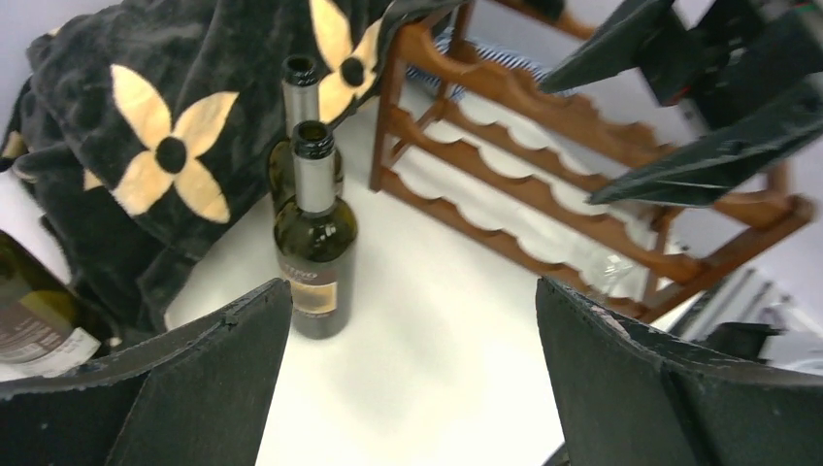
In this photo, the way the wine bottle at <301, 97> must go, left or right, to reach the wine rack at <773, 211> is right.
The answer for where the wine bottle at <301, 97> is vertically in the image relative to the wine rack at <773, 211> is up.
